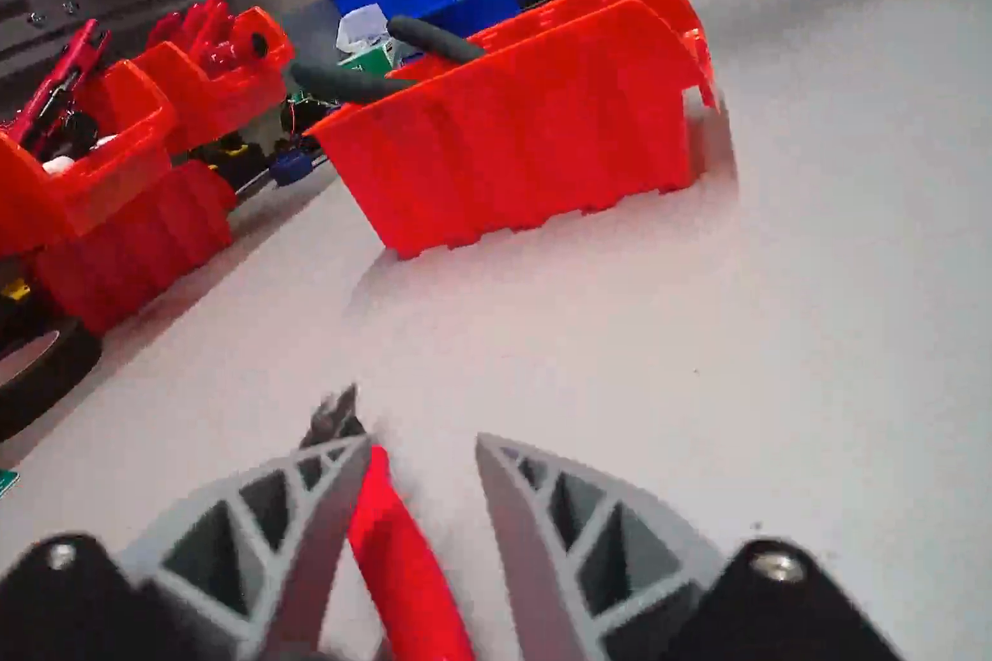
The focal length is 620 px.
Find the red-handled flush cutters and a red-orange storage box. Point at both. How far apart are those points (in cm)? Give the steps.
Red-handled flush cutters: pixel (430, 612), depth ≈ 10.7 cm
Red-orange storage box: pixel (508, 163), depth ≈ 24.9 cm
Gap in the image plane ≈ 11.1 cm
Depth gap = 24.9 − 10.7 = 14.2 cm
Total distance = √(gap in the image plane² + depth gap²) = √(11.1² + 14.2²) = 18.0 cm
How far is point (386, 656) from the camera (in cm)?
11.5
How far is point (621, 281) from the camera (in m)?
0.197
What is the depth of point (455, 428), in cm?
16.9
